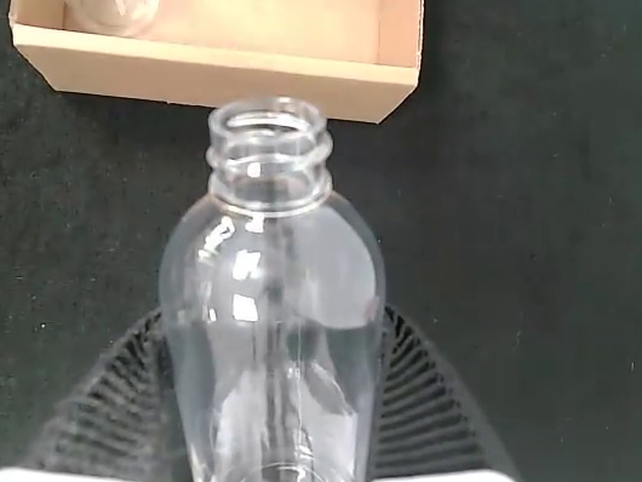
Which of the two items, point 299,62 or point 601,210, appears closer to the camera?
point 299,62

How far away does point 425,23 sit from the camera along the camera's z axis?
0.895 ft

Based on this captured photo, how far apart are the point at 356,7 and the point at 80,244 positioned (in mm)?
168

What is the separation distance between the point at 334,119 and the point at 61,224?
133 millimetres

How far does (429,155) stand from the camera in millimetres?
271

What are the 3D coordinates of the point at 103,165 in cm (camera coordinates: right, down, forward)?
(-9.6, -3.3, 23.9)

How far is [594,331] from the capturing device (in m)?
0.280

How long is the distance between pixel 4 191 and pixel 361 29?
6.99 inches

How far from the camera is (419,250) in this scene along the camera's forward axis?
10.57 inches

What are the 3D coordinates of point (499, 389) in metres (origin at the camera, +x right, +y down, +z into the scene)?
(0.086, 0.071, 0.269)

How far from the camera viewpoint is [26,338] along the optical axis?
232mm

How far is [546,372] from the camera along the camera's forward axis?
0.274 meters

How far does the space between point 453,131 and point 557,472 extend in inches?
6.78

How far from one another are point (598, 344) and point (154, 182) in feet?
0.748

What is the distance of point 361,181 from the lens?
10.44 inches

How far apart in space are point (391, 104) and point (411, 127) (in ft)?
0.110

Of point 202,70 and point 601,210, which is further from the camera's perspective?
point 601,210

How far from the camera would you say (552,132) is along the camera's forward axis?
0.281 metres

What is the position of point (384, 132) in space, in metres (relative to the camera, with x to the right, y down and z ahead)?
(0.031, -0.052, 0.267)

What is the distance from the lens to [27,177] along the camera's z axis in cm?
23.4
